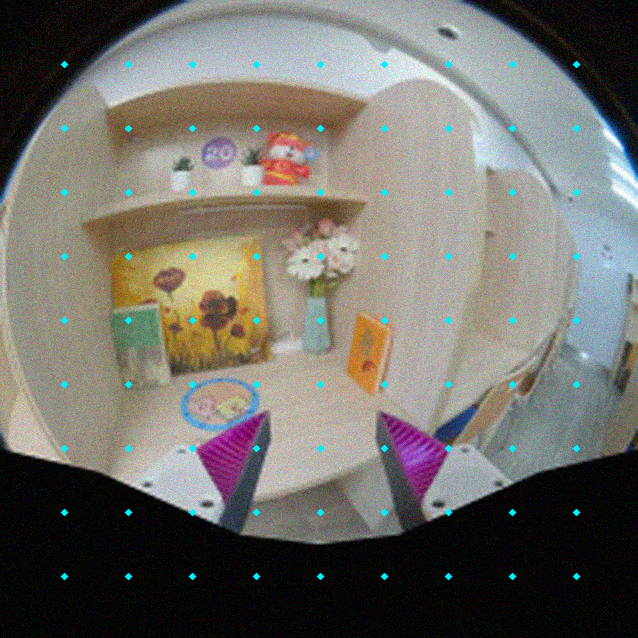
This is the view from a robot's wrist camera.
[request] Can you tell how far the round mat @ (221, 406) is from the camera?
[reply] Approx. 58.0 centimeters.
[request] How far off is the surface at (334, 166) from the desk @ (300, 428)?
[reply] Approx. 78.4 centimeters.
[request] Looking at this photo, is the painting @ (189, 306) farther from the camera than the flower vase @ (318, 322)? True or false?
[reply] False.
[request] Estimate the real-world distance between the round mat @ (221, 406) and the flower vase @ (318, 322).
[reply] Approx. 38.7 centimeters.
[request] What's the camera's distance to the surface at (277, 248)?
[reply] Approx. 80.3 centimeters.
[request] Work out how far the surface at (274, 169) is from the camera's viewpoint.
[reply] Approx. 62.3 centimeters.
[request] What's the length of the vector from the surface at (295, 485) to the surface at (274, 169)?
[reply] Approx. 78.3 centimeters.
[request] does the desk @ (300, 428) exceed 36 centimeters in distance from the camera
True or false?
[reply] True.
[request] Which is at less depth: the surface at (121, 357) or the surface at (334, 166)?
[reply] The surface at (121, 357).
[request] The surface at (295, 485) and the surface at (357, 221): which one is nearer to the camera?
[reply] The surface at (295, 485).
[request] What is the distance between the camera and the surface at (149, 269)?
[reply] Approx. 60.3 centimeters.
